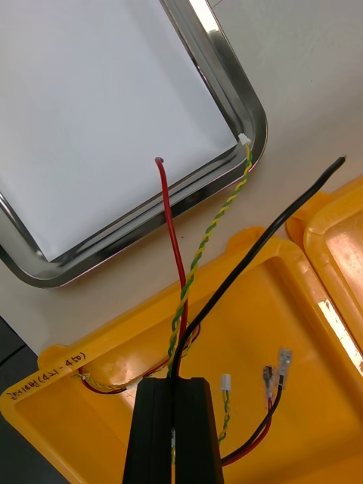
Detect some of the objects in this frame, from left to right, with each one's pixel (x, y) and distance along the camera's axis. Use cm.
- white paper sheet: [92, 91]; 25.1 cm
- silver metal tray: [211, 53]; 22.3 cm
- yellow plastic tray: [315, 435]; 35.0 cm
- yellow plastic tray: [328, 228]; 21.2 cm

